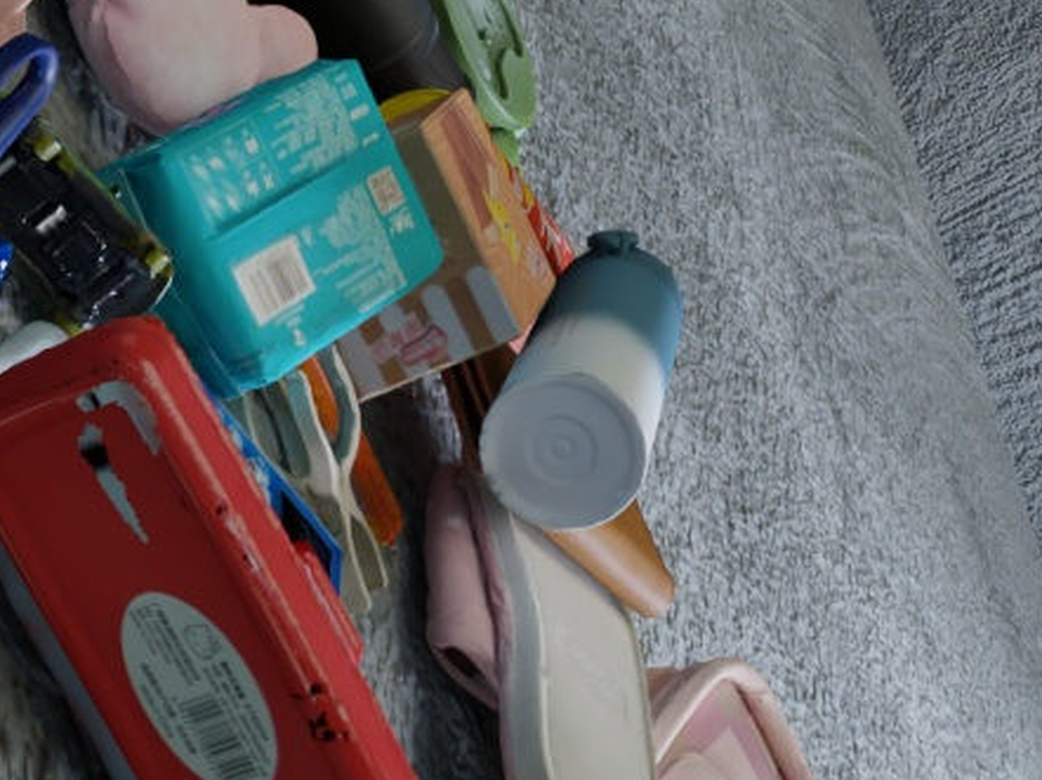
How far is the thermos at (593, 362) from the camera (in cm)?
90.2
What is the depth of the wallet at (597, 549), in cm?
95.2
